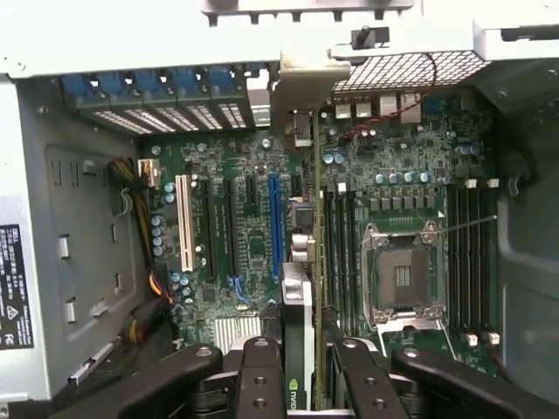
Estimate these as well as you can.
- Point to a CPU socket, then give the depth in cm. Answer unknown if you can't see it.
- (403, 271), 32cm
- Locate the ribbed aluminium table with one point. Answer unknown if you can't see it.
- unknown
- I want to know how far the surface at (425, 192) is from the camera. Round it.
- around 32cm
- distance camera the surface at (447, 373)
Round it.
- around 9cm
